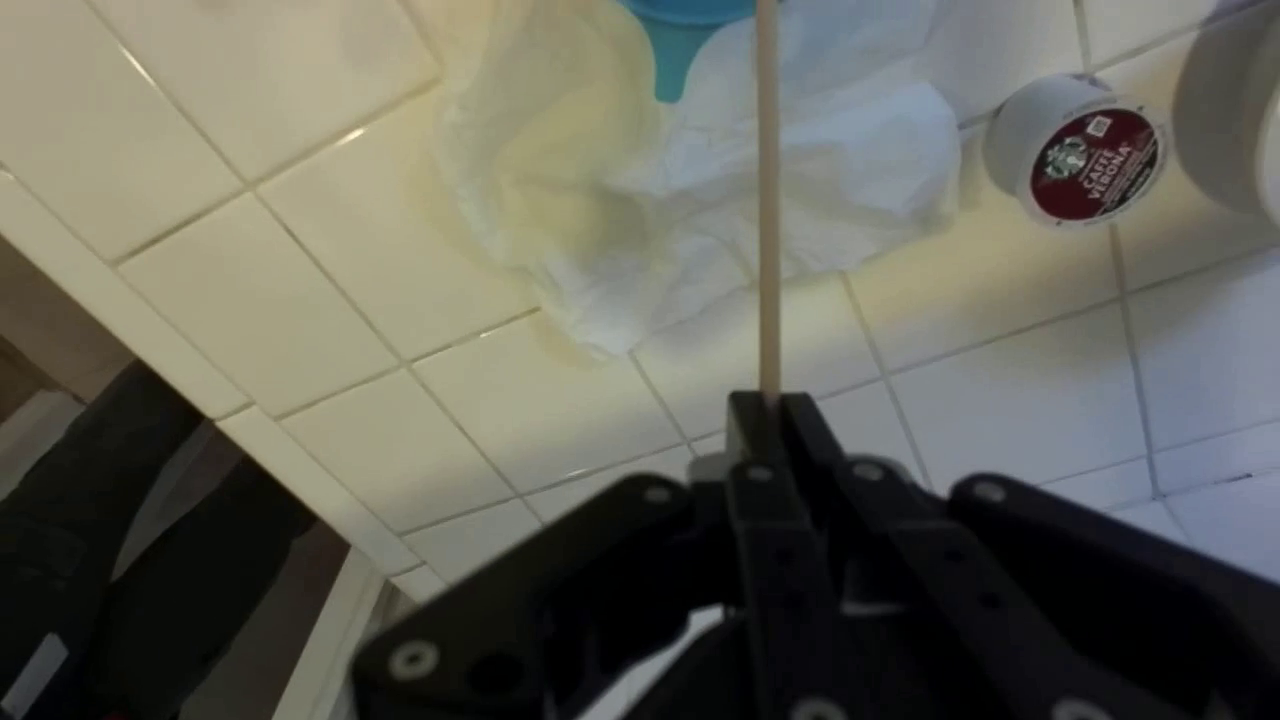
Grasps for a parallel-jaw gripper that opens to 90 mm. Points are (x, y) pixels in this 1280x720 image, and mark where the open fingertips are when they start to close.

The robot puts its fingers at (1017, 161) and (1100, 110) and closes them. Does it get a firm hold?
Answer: No

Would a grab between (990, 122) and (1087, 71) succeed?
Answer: No

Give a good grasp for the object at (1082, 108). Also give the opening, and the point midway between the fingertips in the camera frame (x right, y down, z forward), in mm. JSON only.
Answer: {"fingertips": [[980, 204], [1143, 58]], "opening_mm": 70, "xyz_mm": [157, -86, 278]}

